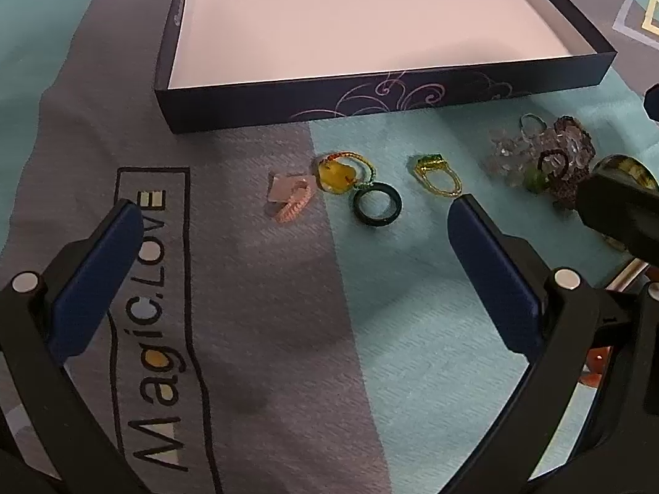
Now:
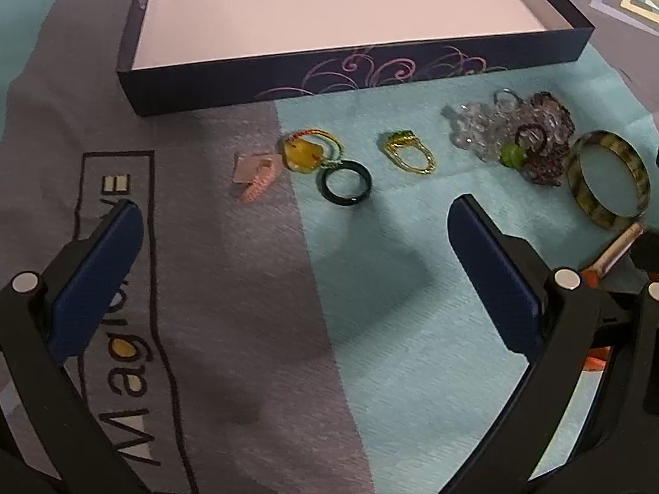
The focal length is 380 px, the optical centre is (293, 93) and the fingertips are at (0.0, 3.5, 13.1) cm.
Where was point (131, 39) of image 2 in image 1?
[167, 57]
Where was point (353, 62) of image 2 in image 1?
[386, 87]
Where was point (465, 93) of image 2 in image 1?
[492, 118]
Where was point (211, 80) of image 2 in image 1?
[247, 101]
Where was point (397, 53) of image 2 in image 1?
[428, 78]
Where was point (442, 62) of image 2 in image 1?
[470, 87]
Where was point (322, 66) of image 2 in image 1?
[356, 90]
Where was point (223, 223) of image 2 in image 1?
[257, 241]
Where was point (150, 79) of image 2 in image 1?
[187, 98]
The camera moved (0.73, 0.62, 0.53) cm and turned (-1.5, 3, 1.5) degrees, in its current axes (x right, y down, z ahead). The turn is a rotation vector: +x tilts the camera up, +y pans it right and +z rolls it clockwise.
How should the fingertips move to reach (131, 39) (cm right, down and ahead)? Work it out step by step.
In image 1: (167, 57)
Lens distortion: too large to triangulate
Depth ≈ 19.1 cm
Right of the camera ≈ -8.8 cm
Down from the camera ≈ -2.9 cm
Offset = (right, down, depth) - fingertips = (-8.8, -2.9, 19.1) - (0.0, 3.5, 13.1) = (-8.8, -6.4, 6.0) cm
Between the fingers? no
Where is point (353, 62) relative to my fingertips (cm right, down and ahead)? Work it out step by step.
In image 1: (386, 87)
Lens distortion: small
With the camera's turn undone = (386, 87) rotated by (1.5, -3, -1.5) degrees = (365, 75)
Shift in y = 75 - 62 = 13 px
Pixels from centre = 75 - 93 = -18 px
Depth = (focal length * move down - pixels from centre * move ahead) / shift = (380 * 0.62 - (-18) * 0.53) / 13 = (235.6 - (-9.54)) / 13 = 245.14 / 13 = 18.9 cm
Right of the camera = (x - centre x) * depth / focal length = (353 - 293) * 18.9 / 380 = 3.0 cm
Down from the camera = (y - centre y) * depth / focal length = (62 - 93) * 18.9 / 380 = -1.5 cm
Offset = (right, down, depth) - fingertips = (3.0, -1.5, 18.9) - (0.0, 3.5, 13.1) = (3.0, -5.0, 5.8) cm
Between the fingers? no
